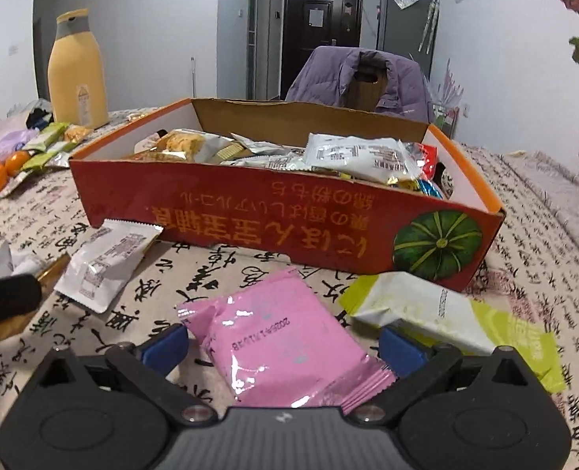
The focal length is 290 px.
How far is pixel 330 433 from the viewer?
0.154 feet

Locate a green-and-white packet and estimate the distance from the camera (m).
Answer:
(442, 313), 0.147 m

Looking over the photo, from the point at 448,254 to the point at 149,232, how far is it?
0.21m

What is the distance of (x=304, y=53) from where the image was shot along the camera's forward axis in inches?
155.74

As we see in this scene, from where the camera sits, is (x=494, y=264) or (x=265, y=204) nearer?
(x=265, y=204)

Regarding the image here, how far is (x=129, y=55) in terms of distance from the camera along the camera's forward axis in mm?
2303

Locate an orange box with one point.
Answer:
(284, 230)

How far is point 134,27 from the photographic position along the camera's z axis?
211.7cm

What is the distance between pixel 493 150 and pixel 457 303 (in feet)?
4.57

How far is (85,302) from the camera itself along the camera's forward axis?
152mm

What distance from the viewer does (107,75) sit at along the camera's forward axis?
2.44m

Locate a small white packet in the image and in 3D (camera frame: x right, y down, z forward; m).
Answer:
(106, 261), at (-0.124, 0.016, 0.172)

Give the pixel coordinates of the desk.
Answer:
(541, 226)

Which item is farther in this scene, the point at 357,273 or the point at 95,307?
the point at 357,273

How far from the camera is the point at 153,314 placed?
16.1cm

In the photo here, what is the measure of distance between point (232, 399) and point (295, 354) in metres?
0.04

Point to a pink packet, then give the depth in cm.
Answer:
(284,340), 13.0 cm

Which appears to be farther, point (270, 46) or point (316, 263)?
point (270, 46)

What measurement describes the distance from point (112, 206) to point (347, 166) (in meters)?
0.18

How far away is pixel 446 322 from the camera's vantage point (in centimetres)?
14.2

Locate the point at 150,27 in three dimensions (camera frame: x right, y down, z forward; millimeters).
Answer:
(-1339, -2094, 2124)

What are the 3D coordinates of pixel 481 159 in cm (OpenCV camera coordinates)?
(38.5, -15.9, 48.6)
